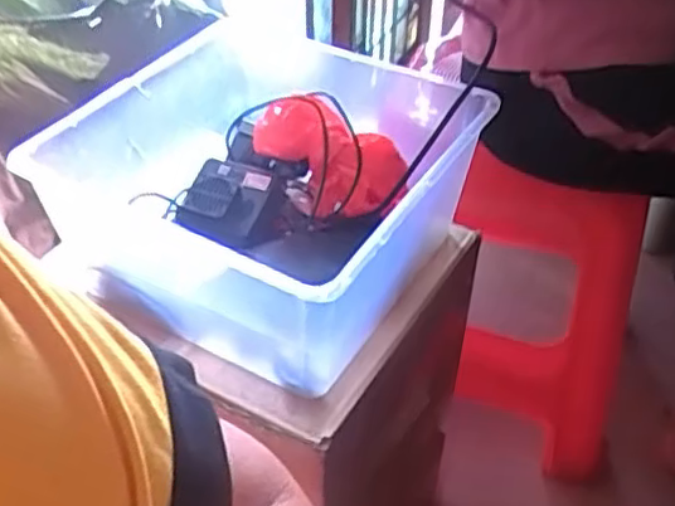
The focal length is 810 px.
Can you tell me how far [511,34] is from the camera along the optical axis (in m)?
0.74

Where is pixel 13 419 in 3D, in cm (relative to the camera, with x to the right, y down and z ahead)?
(-7.7, 4.0, 19.3)

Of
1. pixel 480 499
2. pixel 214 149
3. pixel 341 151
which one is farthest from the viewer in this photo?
pixel 480 499

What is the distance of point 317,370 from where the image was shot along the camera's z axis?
616mm

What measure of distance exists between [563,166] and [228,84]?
1.133ft

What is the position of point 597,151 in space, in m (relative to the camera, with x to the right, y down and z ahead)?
(0.248, -0.097, 0.769)

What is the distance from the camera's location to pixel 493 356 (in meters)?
1.09

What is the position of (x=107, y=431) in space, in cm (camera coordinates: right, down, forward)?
(-6.2, 4.8, 21.9)

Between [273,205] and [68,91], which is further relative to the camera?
[68,91]

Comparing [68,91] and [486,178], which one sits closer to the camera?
[486,178]

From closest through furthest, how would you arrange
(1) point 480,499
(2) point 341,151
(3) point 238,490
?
(3) point 238,490, (2) point 341,151, (1) point 480,499

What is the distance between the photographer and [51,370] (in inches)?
8.21

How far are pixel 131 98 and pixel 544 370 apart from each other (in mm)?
653

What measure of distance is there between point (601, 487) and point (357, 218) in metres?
0.64

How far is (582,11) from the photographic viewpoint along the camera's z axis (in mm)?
725

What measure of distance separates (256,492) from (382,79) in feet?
3.81

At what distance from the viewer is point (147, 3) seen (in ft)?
3.33

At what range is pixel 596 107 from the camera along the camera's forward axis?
0.76m

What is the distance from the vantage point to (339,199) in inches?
30.72

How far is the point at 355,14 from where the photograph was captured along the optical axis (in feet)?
5.10

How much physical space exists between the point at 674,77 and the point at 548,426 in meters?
0.56

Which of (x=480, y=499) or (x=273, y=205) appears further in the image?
(x=480, y=499)

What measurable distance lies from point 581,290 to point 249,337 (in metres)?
0.54
